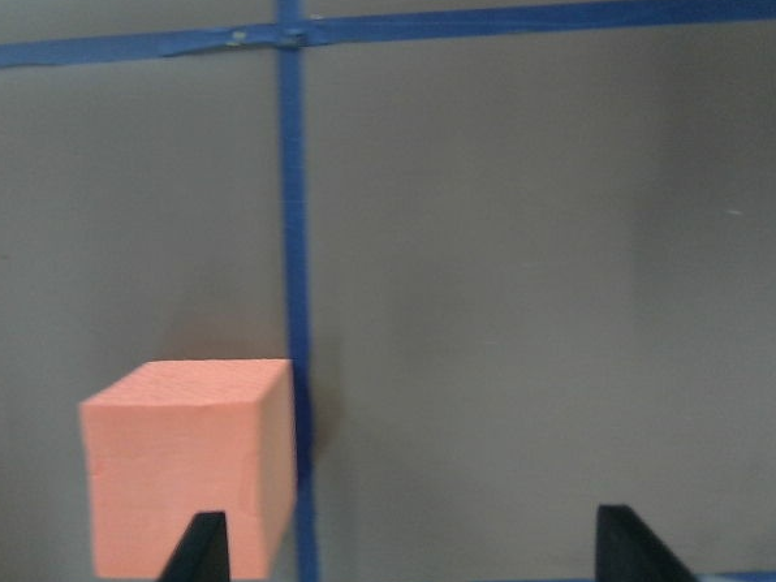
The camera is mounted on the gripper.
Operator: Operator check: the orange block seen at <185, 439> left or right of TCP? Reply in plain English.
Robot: The answer is left.
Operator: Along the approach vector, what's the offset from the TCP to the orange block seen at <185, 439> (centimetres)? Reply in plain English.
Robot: Close to 5.9 cm.
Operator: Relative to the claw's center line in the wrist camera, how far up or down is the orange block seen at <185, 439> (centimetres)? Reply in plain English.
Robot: Move 0.2 cm up.
